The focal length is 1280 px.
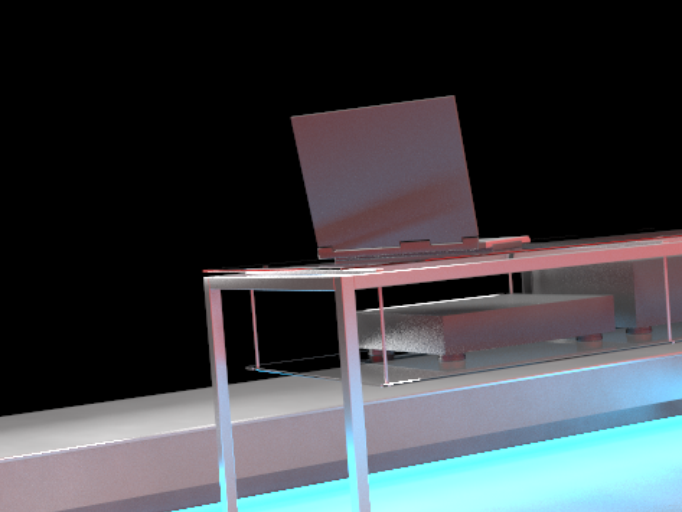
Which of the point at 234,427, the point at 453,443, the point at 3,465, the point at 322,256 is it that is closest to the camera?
the point at 322,256

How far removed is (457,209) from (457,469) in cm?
166

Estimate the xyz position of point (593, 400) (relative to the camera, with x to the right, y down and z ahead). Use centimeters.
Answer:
(80, 46, 408)

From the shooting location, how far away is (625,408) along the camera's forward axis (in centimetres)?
415

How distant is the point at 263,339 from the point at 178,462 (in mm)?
1081

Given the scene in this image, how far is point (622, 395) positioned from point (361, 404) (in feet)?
7.04

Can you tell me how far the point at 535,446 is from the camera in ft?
13.6

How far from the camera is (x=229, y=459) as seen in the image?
2.63 m

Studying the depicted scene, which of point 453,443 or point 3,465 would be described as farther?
point 453,443

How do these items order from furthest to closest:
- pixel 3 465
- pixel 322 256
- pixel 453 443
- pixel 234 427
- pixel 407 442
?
pixel 453 443 > pixel 407 442 > pixel 234 427 > pixel 3 465 > pixel 322 256

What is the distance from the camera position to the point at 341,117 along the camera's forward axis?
241 centimetres

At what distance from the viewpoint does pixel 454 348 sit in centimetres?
248

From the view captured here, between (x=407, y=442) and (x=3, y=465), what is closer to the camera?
(x=3, y=465)

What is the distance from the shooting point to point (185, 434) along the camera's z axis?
11.0 ft

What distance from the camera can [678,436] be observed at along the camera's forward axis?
4146 mm

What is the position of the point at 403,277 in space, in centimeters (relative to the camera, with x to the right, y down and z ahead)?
(11, 4, 223)

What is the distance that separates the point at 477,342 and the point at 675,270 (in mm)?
546

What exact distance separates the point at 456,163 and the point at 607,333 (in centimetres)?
69

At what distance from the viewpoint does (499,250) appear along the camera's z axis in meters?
2.45

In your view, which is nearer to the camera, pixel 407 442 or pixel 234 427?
pixel 234 427

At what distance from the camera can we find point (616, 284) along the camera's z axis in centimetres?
277

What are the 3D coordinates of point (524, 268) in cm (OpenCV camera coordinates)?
(34, 2, 237)
